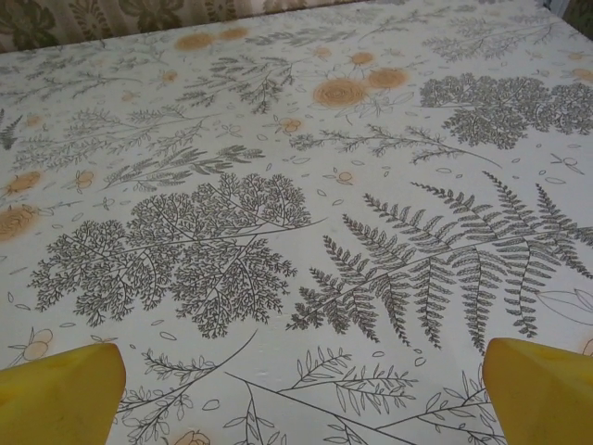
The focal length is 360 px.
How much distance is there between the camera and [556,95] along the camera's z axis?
0.834ft

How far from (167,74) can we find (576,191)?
1.065ft

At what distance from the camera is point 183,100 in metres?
0.29

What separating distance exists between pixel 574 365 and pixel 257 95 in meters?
0.27

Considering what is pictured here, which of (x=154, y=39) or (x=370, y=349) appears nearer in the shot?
(x=370, y=349)

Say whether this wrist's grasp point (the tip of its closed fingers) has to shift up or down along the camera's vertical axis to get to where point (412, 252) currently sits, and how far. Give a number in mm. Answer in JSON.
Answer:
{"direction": "up", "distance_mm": 20}

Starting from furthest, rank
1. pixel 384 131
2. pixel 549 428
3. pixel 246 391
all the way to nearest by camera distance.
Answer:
pixel 384 131 → pixel 246 391 → pixel 549 428

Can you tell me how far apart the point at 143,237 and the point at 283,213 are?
0.267 feet

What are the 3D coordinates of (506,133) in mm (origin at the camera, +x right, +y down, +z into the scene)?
(135, -58, 234)

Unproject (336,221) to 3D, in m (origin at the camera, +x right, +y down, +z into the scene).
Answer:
(0.021, -0.001, 0.201)

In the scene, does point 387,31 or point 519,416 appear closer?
point 519,416

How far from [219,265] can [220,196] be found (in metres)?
0.05

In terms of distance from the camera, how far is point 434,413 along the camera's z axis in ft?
0.45

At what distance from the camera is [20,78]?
351 mm

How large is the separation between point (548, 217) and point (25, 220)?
30.6 cm

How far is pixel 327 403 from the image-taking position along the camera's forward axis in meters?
0.14

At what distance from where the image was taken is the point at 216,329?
0.17 metres

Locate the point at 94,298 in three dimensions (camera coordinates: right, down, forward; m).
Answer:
(-0.105, 0.039, 0.184)

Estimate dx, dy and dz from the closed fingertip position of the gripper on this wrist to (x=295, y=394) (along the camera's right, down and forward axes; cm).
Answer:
(-0.3, 3.4, 5.3)

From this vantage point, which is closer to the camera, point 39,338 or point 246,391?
point 246,391

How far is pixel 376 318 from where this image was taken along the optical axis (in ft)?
0.54

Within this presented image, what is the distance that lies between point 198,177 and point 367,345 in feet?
0.48

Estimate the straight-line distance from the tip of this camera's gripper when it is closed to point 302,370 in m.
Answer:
0.06

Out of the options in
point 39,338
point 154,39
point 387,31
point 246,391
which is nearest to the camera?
point 246,391

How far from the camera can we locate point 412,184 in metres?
0.21

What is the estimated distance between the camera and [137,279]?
0.19m

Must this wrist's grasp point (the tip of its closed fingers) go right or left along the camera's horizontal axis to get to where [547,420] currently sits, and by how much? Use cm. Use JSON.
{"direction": "right", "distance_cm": 4.8}
